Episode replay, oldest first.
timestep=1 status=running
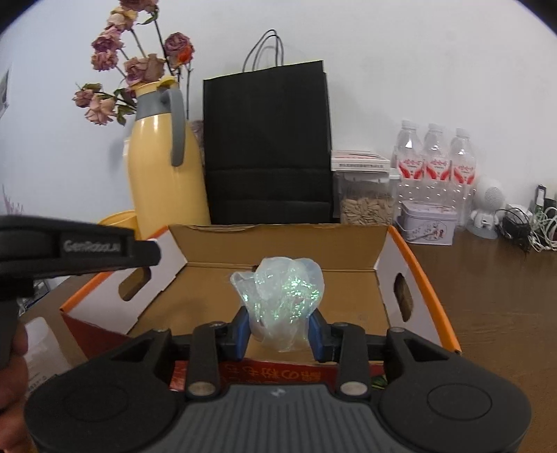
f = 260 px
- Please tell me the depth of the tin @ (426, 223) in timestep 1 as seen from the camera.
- 40.7 centimeters
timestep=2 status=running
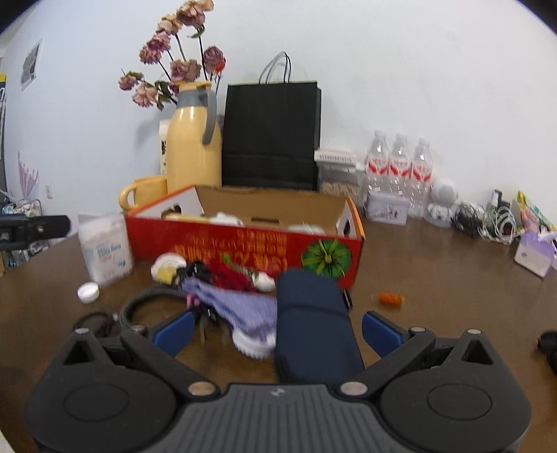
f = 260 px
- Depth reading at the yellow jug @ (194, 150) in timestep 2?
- 52.7 centimeters
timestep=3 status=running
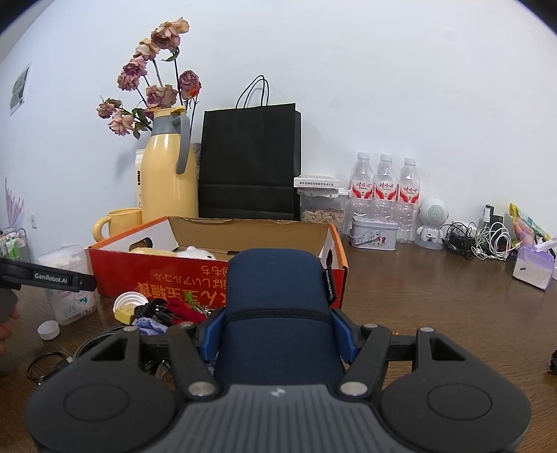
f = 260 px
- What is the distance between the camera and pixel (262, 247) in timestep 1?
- 36.2 centimeters
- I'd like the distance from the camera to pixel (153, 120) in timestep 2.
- 78.4 centimeters
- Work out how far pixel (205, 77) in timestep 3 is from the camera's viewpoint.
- 65.2 centimeters
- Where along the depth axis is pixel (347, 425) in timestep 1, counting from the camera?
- 4.3 centimeters
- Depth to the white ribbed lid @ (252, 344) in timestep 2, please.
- 19.7 centimeters
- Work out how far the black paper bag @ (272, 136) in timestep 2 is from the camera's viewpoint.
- 61.0 centimeters
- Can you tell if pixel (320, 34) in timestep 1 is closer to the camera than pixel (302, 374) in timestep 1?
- no
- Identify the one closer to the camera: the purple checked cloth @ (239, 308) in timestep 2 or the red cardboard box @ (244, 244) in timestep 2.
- the purple checked cloth
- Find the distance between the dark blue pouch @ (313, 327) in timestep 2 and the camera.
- 19.1 centimeters
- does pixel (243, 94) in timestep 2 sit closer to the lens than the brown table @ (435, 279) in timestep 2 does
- no
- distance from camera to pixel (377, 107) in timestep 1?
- 46.0 centimeters
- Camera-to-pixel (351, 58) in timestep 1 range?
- 42.3 centimeters
